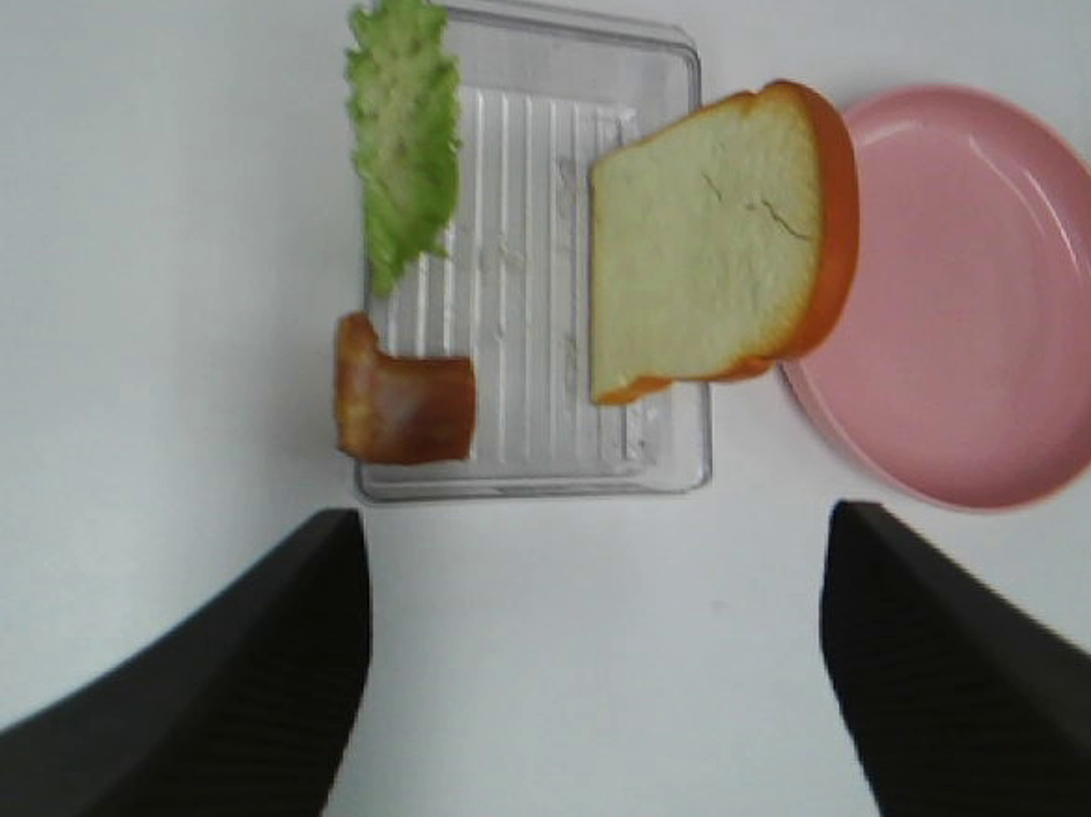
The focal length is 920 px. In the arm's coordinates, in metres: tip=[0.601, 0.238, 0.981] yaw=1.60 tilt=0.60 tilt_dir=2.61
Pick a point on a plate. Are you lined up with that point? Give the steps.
Plate: pixel (976, 373)
Where the gripper would land if it went straight down: (354, 493)
Offset right in the image ≈ 0.296 m
Offset up in the image ≈ 0.058 m
Image right, in the arm's axes = (cos(yaw), sin(yaw)) = (cos(1.60), sin(1.60)) = (-0.029, 1.000)
Image up, in the arm's axes = (-sin(yaw), cos(yaw)) = (-1.000, -0.029)
Move = offset right · image right + offset up · image up = 0.296 · (-0.029, 1.000) + 0.058 · (-1.000, -0.029) = (-0.067, 0.294) m
New position = tip + move = (0.601, 0.238) + (-0.067, 0.294) = (0.534, 0.532) m
Distance to move = √((-0.067)² + 0.294²) = 0.302 m
Lined up (within 0.02 m)? 0.302 ≥ 0.02, so no
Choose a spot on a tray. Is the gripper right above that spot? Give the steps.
Tray: pixel (562, 88)
Where the gripper would land if it went straight down: (354, 493)
Offset right in the image ≈ 0.082 m
Offset up in the image ≈ 0.178 m
Image right, in the arm's axes = (cos(yaw), sin(yaw)) = (cos(1.60), sin(1.60)) = (-0.029, 1.000)
Image up, in the arm's axes = (-sin(yaw), cos(yaw)) = (-1.000, -0.029)
Move = offset right · image right + offset up · image up = 0.082 · (-0.029, 1.000) + 0.178 · (-1.000, -0.029) = (-0.180, 0.077) m
New position = tip + move = (0.601, 0.238) + (-0.180, 0.077) = (0.421, 0.315) m
Distance to move = √((-0.180)² + 0.077²) = 0.196 m
Lined up (within 0.02 m)? 0.196 ≥ 0.02, so no
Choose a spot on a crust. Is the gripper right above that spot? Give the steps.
Crust: pixel (810, 327)
Where the gripper would land if it went straight down: (354, 493)
Offset right in the image ≈ 0.120 m
Offset up in the image ≈ 0.056 m
Image right, in the arm's axes = (cos(yaw), sin(yaw)) = (cos(1.60), sin(1.60)) = (-0.029, 1.000)
Image up, in the arm's axes = (-sin(yaw), cos(yaw)) = (-1.000, -0.029)
Move = offset right · image right + offset up · image up = 0.120 · (-0.029, 1.000) + 0.056 · (-1.000, -0.029) = (-0.059, 0.118) m
New position = tip + move = (0.601, 0.238) + (-0.059, 0.118) = (0.542, 0.356) m
Distance to move = √((-0.059)² + 0.118²) = 0.132 m
Lined up (within 0.02 m)? 0.132 ≥ 0.02, so no
